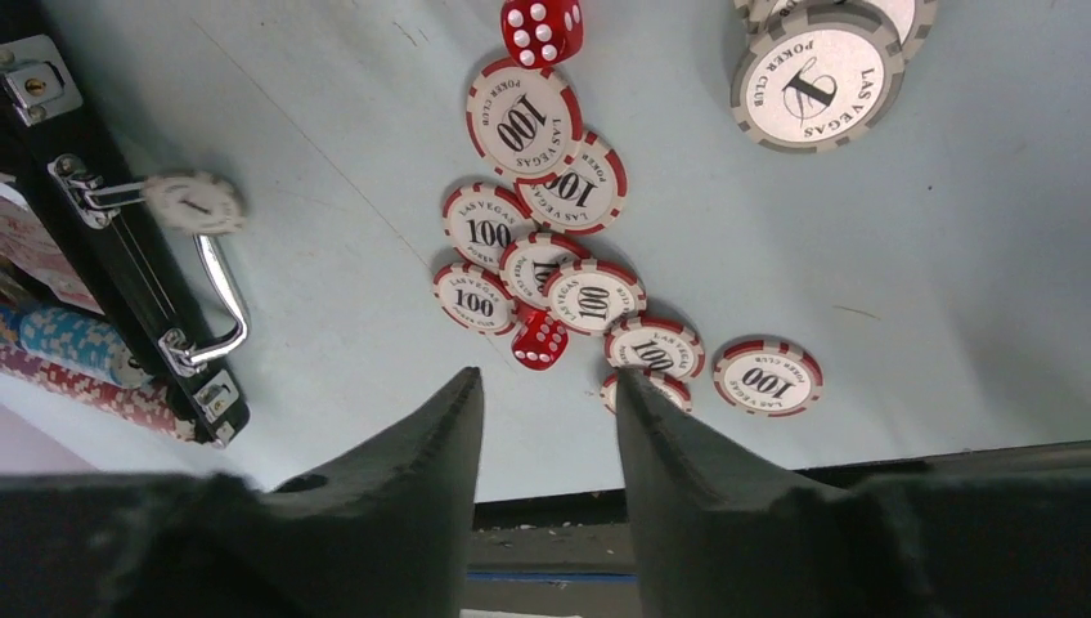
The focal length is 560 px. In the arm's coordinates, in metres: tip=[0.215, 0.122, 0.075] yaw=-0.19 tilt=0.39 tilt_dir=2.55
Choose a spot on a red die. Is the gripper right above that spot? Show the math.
Red die: pixel (559, 37)
Spot straight below the gripper: (617, 237)
Gap right in the picture ≈ -0.016 m
Gap up in the picture ≈ 0.069 m
Picture right, in the arm's axes = (cos(yaw), sin(yaw)) = (cos(-0.19), sin(-0.19)) = (0.982, -0.189)
Picture up, in the arm's axes = (-sin(yaw), cos(yaw)) = (0.189, 0.982)
Move = gap right × picture right + gap up × picture up = -0.016 × (0.982, -0.189) + 0.069 × (0.189, 0.982) = (-0.003, 0.071) m
New position = tip + move = (0.215, 0.122) + (-0.003, 0.071) = (0.212, 0.193) m
Distance to move = √((-0.003)² + 0.071²) = 0.071 m
Lined up (within 0.02 m)? 0.071 ≥ 0.02, so no
